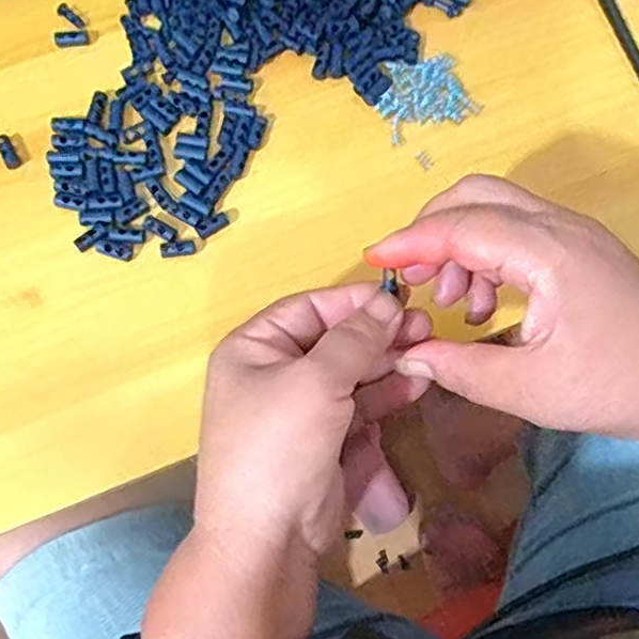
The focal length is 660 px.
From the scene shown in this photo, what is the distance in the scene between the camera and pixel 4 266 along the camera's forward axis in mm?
345

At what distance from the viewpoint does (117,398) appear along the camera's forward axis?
1.095 feet

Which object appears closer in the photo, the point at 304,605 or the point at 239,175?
the point at 304,605

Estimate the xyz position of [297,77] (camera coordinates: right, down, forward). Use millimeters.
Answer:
(-12, -135, 375)

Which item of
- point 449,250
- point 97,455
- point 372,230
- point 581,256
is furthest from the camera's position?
point 372,230

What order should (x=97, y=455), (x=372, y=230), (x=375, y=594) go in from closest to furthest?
1. (x=97, y=455)
2. (x=372, y=230)
3. (x=375, y=594)

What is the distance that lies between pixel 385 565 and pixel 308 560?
0.561 metres

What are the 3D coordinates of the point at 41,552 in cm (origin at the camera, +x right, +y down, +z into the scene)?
(-14.4, 12.1, 33.9)

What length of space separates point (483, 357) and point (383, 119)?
0.182 meters

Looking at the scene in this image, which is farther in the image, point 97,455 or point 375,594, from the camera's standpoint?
point 375,594

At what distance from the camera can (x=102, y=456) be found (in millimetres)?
325

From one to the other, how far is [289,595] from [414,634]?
21.1cm

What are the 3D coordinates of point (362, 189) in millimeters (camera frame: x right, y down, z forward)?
(23, -70, 363)

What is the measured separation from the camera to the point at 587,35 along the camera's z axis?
38.6 centimetres

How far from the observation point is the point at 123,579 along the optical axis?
33.7 cm

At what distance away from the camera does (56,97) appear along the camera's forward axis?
36.8 cm

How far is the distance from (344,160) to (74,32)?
0.552 feet

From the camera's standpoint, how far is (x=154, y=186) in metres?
0.355

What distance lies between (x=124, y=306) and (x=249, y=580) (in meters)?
0.176

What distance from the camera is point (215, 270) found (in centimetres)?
35.0

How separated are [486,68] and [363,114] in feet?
0.249

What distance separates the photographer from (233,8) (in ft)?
1.236

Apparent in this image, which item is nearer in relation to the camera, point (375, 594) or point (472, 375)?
point (472, 375)
